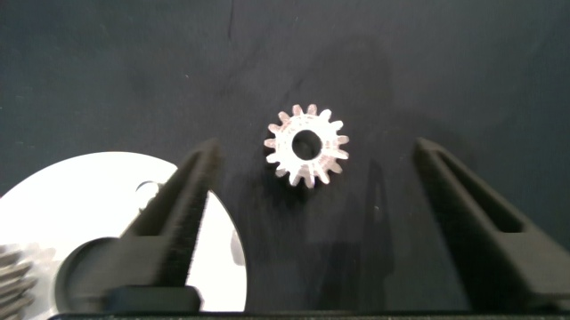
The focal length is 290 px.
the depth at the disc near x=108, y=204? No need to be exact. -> 0.15 meters or so.
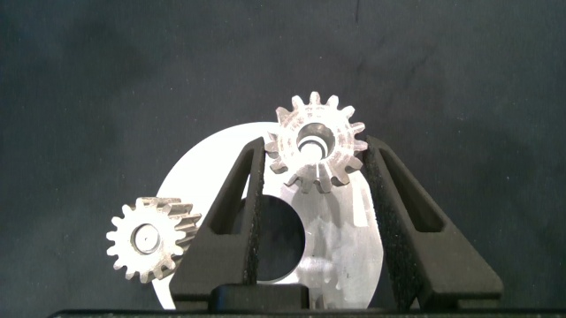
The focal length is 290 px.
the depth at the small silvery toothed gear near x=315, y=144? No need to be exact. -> 0.12 meters or so.
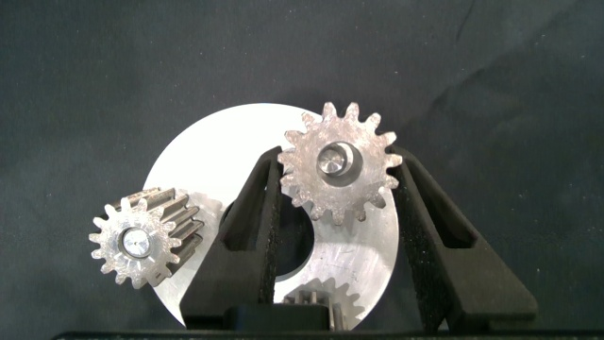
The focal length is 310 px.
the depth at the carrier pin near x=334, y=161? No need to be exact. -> 0.11 meters or so.
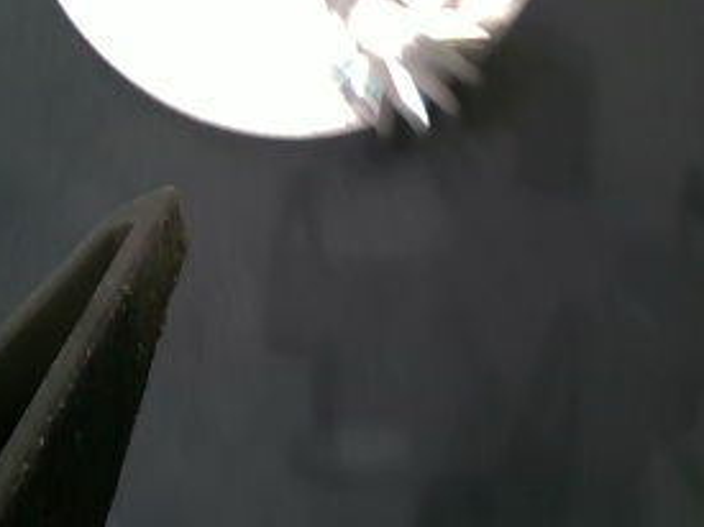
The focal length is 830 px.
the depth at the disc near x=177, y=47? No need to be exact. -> 0.22 meters or so.
